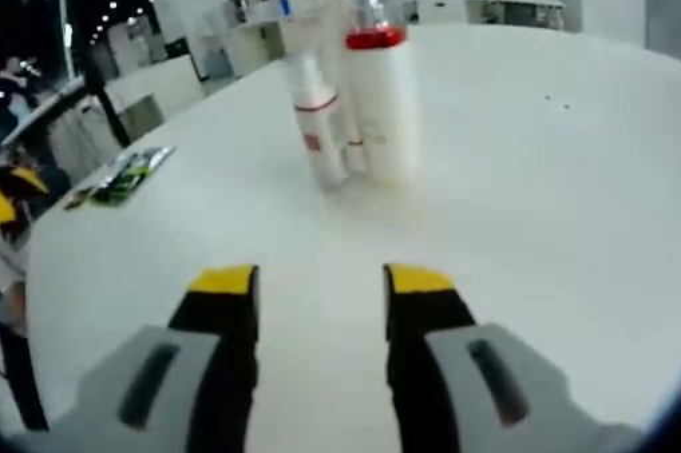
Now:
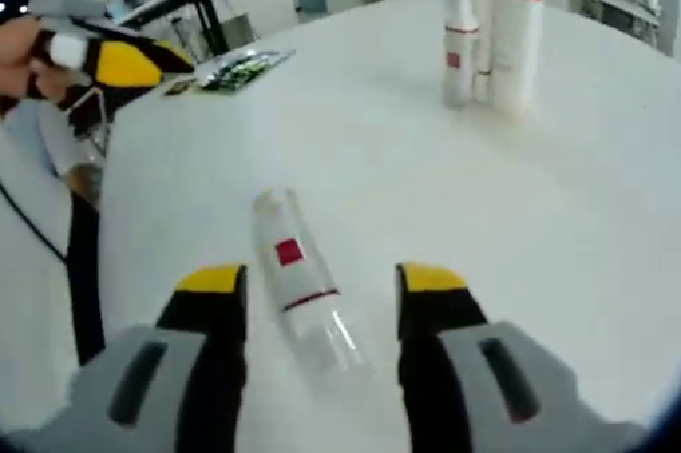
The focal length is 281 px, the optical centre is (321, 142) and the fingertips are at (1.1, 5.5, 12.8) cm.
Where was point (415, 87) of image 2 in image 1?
[287, 172]
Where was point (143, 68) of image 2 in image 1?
[2, 206]
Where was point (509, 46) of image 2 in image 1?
[374, 109]
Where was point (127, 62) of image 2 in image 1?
out of view
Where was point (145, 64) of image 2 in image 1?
[1, 203]
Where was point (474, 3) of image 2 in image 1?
[324, 69]
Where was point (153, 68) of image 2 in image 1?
[8, 206]
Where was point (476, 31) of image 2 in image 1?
[333, 101]
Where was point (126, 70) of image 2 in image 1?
out of view
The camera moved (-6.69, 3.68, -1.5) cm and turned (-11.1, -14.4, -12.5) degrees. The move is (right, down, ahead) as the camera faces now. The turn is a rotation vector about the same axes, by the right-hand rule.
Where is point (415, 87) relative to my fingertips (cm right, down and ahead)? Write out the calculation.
In image 1: (287, 172)
Lens distortion: too large to triangulate
Depth by eye ≈ 30.1 cm
Right of the camera ≈ 10.6 cm
Down from the camera ≈ -6.2 cm
Offset = (right, down, depth) - fingertips = (10.6, -6.2, 30.1) - (1.1, 5.5, 12.8) = (9.5, -11.7, 17.3) cm
Would the fingertips close on that exact spot? no
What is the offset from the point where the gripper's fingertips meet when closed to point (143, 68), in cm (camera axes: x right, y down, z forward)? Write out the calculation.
In image 1: (2, 206)
Lens distortion: too large to triangulate
Depth by eye ≈ 15.1 cm
Right of the camera ≈ -11.6 cm
Down from the camera ≈ -4.8 cm
Offset = (right, down, depth) - fingertips = (-11.6, -4.8, 15.1) - (1.1, 5.5, 12.8) = (-12.7, -10.3, 2.3) cm
Would the fingertips close on that exact spot? no
